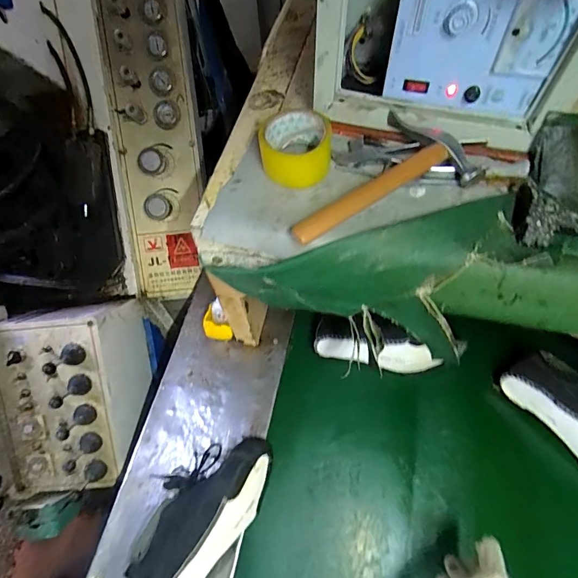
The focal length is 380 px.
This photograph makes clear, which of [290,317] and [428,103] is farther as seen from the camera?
[290,317]

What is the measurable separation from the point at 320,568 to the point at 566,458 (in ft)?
1.530

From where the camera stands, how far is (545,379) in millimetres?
670

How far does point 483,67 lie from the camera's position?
1.495 feet

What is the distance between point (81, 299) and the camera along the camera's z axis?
88.1 centimetres

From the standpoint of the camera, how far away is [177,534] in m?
0.527

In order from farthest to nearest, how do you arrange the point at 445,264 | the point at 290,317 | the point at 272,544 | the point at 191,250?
the point at 191,250 > the point at 290,317 > the point at 272,544 > the point at 445,264

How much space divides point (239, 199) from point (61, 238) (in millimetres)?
542

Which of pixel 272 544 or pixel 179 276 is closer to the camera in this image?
pixel 272 544

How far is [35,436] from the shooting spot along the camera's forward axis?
0.703 metres

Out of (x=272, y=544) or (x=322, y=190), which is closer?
(x=322, y=190)

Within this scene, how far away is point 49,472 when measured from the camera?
714 millimetres

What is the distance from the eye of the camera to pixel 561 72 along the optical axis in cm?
42.0

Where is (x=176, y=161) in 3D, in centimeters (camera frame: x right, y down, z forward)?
(-26.0, -29.1, 86.9)

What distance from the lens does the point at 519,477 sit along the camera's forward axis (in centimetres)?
68.7

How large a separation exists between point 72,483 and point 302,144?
770mm

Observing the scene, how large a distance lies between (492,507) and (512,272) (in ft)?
1.613

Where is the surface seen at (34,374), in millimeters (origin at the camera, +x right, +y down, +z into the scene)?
(-482, 162, 691)

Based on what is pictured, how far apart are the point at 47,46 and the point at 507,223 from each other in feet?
3.029

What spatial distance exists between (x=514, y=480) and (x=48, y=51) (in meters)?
1.247

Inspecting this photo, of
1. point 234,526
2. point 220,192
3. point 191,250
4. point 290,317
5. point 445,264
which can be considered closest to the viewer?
point 445,264

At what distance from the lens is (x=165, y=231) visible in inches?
35.00

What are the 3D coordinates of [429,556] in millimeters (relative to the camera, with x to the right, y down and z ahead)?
(225, 432, 596)
